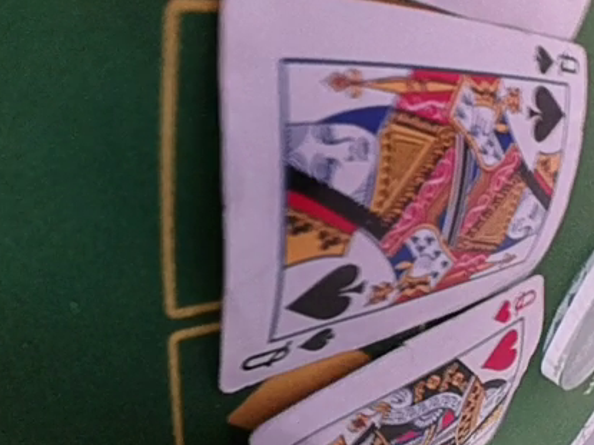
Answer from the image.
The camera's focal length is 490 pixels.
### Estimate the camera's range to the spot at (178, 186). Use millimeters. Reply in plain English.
I'd say 60mm.

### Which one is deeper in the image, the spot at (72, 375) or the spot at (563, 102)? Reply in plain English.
The spot at (563, 102), it's more distant.

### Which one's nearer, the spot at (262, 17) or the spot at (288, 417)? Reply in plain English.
The spot at (262, 17).

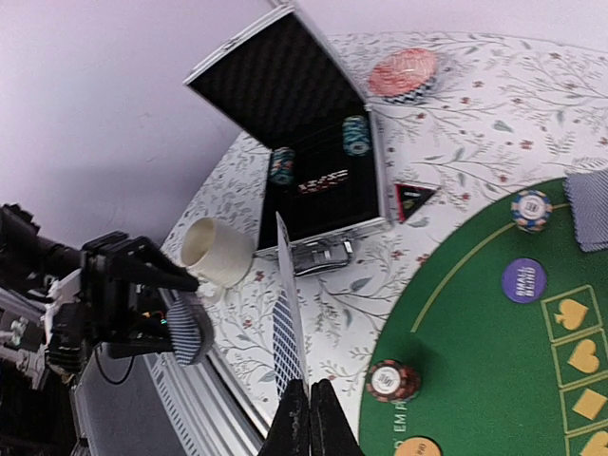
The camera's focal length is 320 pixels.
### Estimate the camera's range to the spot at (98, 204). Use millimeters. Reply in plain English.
I'd say 667mm.

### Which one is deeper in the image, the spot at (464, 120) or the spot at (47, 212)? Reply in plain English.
The spot at (47, 212), it's more distant.

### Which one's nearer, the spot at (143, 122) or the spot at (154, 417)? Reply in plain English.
The spot at (154, 417).

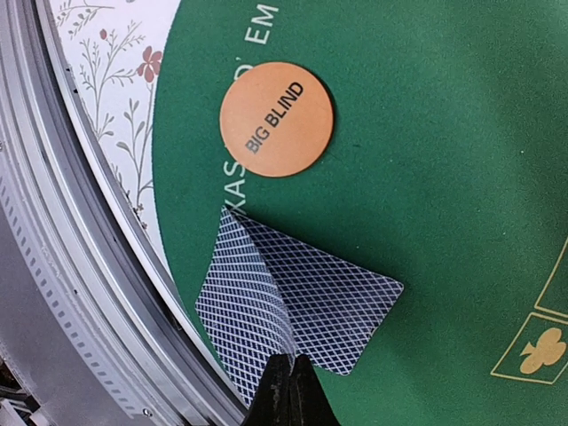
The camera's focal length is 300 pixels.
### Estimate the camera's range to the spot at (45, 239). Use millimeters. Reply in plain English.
I'd say 193mm.

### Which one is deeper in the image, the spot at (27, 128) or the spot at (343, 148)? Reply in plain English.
The spot at (27, 128), it's more distant.

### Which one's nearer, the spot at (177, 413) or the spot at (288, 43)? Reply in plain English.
The spot at (288, 43).

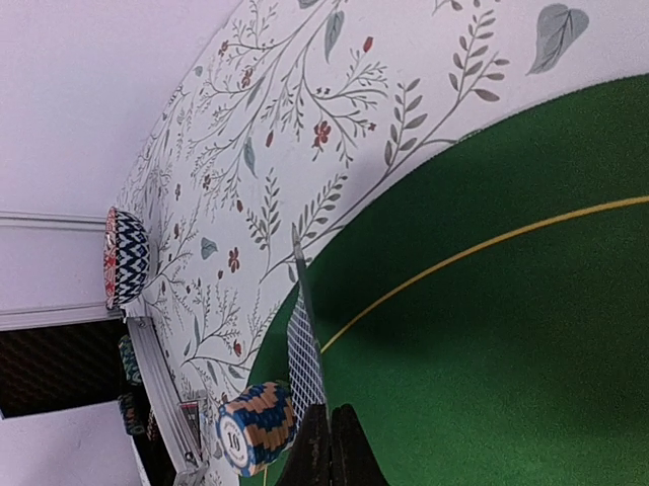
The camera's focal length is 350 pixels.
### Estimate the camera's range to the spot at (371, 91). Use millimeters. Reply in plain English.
I'd say 144mm.

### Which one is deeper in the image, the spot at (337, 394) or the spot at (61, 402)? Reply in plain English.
The spot at (61, 402), it's more distant.

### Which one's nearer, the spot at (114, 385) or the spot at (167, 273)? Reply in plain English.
The spot at (167, 273).

